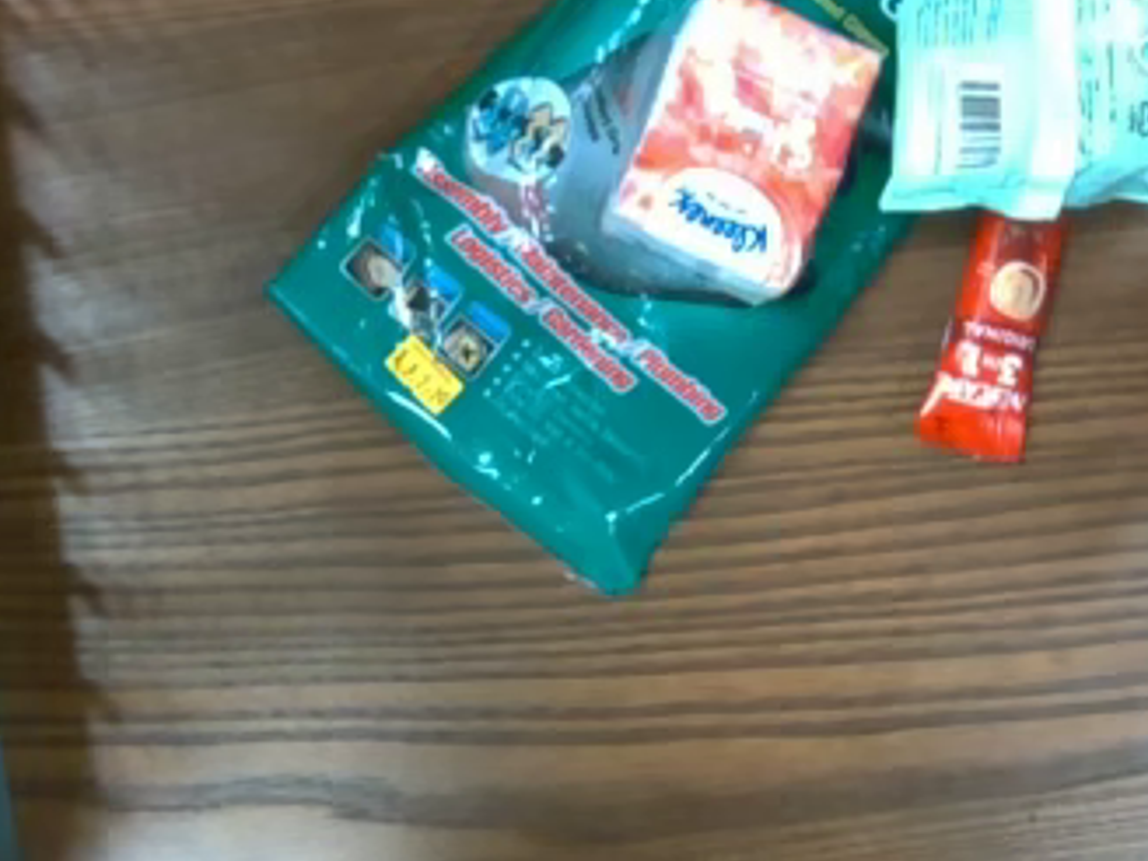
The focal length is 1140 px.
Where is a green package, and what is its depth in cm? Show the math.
Location: (582, 267)
Opposite edges: (479, 70), (824, 333)
Size in the image = sqrt((824 - 479)**2 + (333 - 70)**2) = 434 px
True size ~ 12.6 cm
Depth = focal length * true size / size in the image = 1140 * 12.6 / 434 = 33.1 cm
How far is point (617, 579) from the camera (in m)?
0.353
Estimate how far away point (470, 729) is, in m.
0.367
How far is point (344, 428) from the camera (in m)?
0.357
